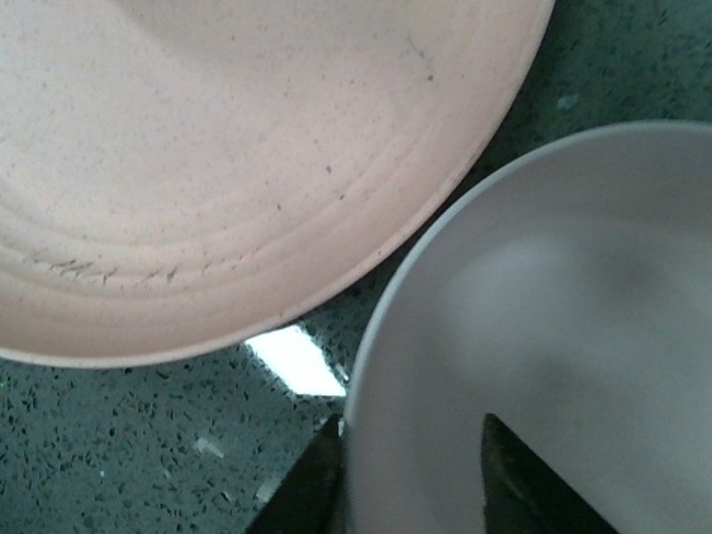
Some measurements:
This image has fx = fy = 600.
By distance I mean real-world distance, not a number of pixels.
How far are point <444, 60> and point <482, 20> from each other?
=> Approximately 0.5 inches
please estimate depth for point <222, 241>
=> Approximately 6.3 inches
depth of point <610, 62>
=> Approximately 6.2 inches
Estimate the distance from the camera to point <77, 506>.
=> Approximately 6.6 inches
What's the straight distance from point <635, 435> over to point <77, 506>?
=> Approximately 6.1 inches
